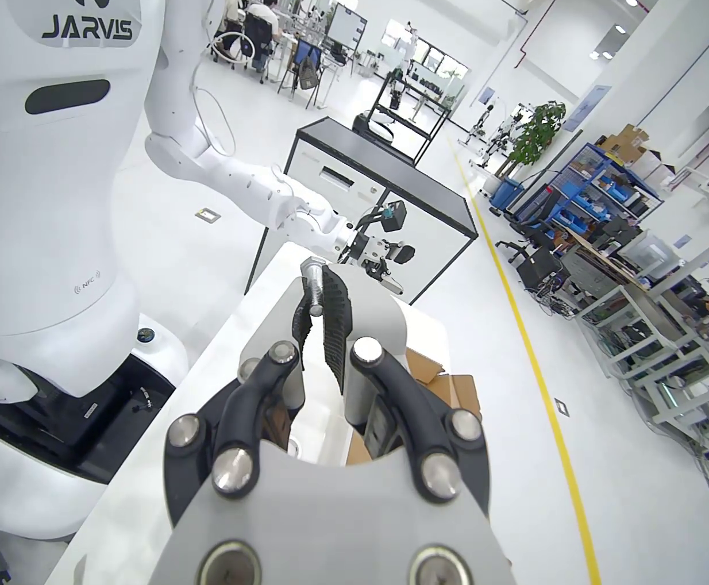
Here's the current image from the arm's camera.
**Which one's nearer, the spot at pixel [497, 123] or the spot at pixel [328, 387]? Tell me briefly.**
The spot at pixel [328, 387].

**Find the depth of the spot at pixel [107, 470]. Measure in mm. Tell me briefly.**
Estimated at 574 mm.

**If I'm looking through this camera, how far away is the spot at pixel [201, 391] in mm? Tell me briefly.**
About 462 mm from the camera.

